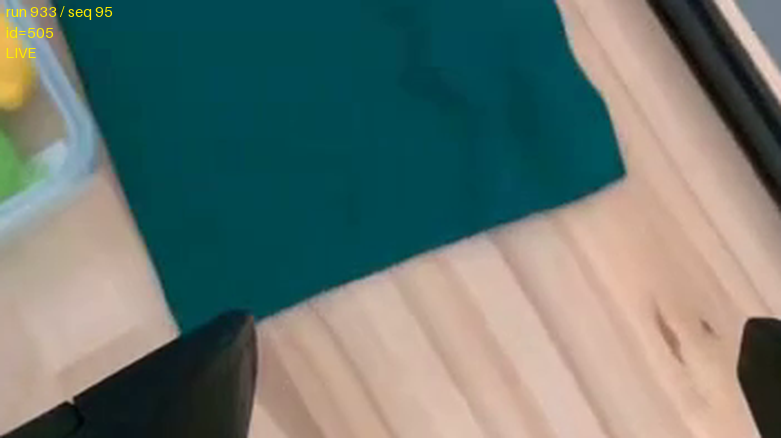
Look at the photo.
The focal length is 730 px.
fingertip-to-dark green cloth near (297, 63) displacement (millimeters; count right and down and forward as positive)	(-73, -4, +260)
